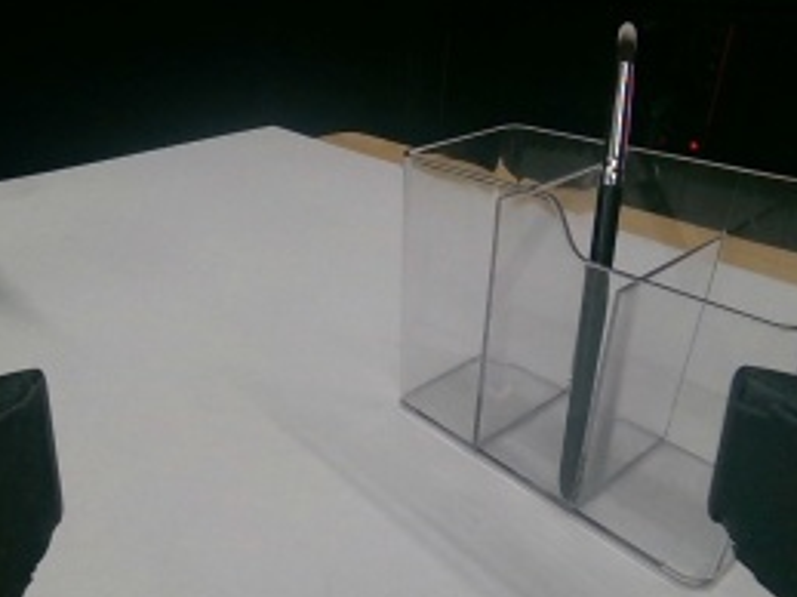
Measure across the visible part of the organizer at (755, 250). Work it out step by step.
Real size ≈ 11.5 cm
Opposite edges: (507, 468), (679, 159)
Size in pixels = √((679 - 507)² + (468 - 159)²) = 354 px
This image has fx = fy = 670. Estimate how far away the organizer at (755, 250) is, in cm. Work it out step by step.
Depth = focal length × real size / size in pixels = 670 × 11.5 / 354 = 21.8 cm
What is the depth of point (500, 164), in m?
0.249
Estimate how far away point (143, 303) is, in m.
0.361
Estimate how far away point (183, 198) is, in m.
0.508
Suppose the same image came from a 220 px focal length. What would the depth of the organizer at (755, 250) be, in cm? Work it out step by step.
Depth = focal length × real size / size in pixels = 220 × 11.5 / 354 = 7.1 cm
